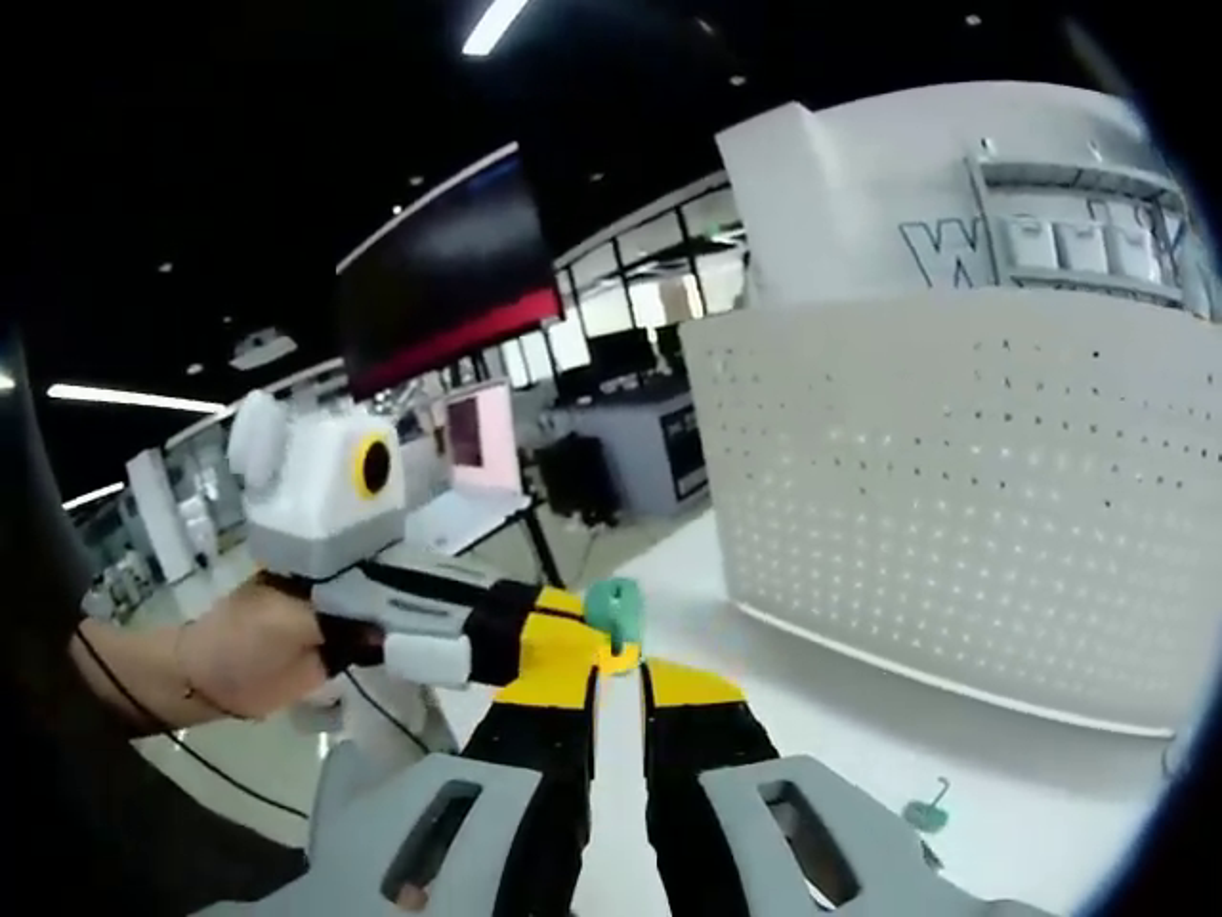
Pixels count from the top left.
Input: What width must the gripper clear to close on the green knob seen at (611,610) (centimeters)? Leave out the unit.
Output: 2.4
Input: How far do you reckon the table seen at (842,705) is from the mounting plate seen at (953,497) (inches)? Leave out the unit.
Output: 9.2
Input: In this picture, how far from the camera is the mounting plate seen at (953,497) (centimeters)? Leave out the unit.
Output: 23.7
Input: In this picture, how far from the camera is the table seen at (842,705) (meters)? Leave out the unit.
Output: 0.315
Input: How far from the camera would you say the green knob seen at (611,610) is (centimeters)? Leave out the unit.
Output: 15.3
